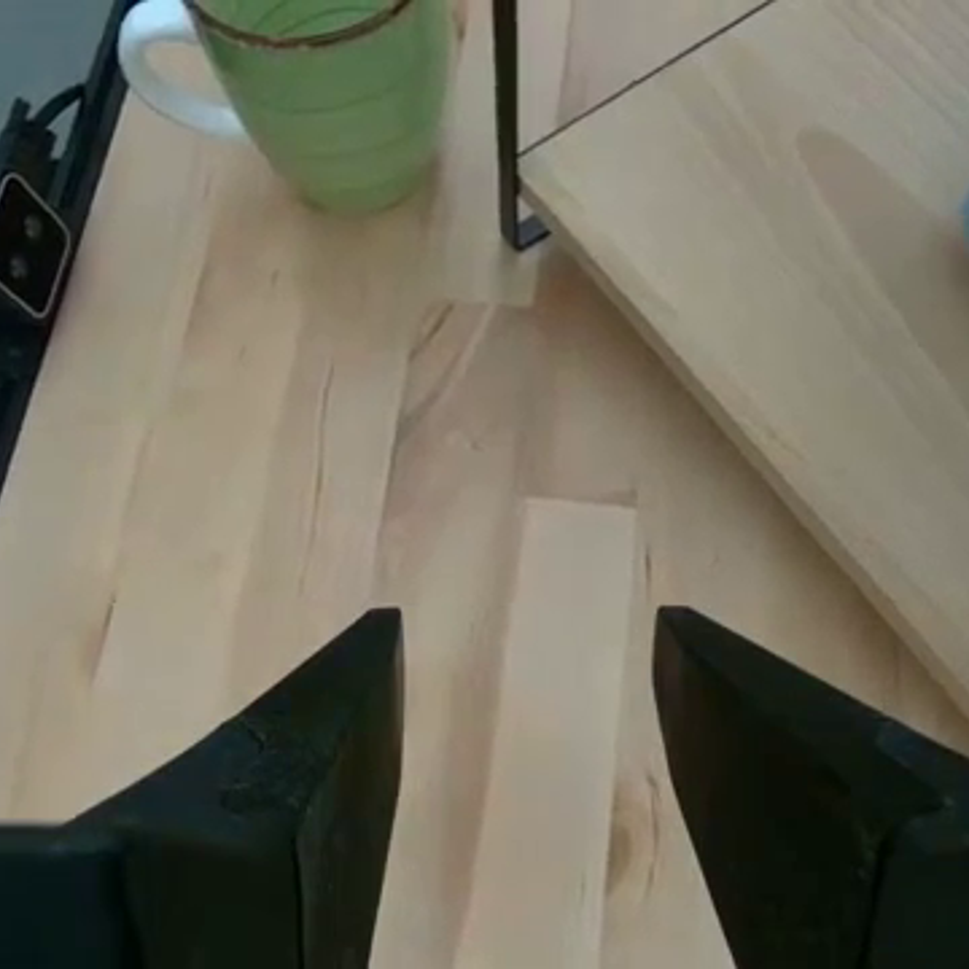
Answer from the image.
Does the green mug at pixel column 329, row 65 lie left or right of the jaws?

left

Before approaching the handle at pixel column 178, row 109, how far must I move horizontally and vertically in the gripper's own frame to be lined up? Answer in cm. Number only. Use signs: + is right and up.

(-11.7, 7.5)

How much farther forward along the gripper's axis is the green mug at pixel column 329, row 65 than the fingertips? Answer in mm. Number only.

209

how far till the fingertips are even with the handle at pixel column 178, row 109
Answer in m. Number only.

0.266

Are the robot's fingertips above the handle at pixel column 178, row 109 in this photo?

no

